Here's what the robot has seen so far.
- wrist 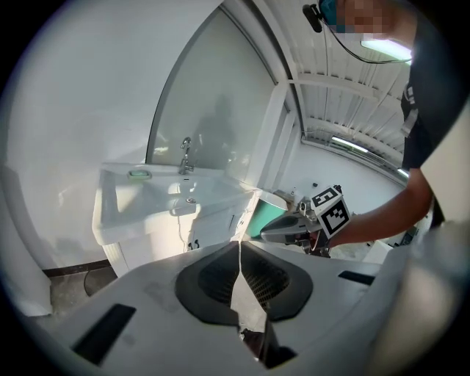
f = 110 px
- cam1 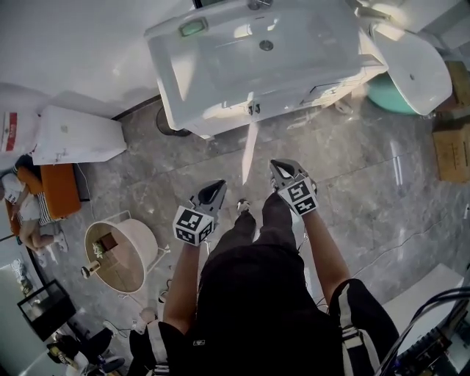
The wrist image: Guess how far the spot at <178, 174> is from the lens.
71.0 centimeters
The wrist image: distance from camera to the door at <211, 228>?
54.5 centimeters
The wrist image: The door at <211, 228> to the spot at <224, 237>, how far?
21.6 centimeters
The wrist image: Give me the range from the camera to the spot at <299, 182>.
399.5 centimeters
